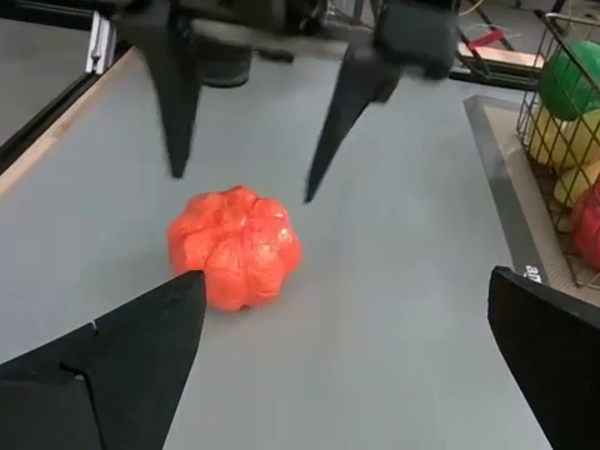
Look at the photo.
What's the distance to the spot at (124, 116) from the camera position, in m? 0.404 m
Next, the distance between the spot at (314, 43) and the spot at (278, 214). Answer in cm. 9.8 cm
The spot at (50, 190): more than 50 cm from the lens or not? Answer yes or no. no
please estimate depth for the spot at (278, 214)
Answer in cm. 24.8 cm
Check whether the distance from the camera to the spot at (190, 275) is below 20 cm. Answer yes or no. yes
